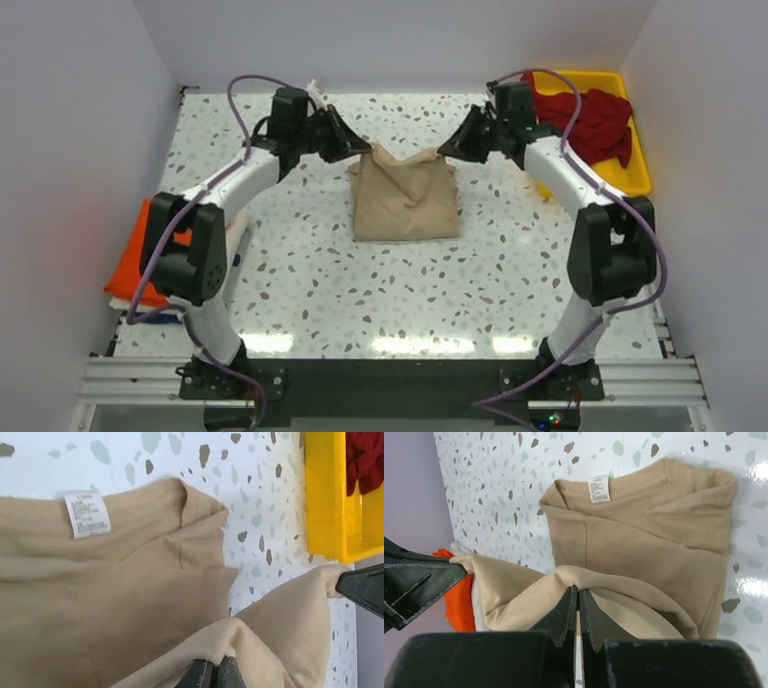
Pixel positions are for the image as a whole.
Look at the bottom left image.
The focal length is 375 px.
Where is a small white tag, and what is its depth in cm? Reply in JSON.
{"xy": [87, 514], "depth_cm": 27.5}
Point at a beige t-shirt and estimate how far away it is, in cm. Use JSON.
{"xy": [49, 625], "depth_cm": 25.9}
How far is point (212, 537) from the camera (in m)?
0.383
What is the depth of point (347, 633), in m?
0.701
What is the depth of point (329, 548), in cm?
52.4
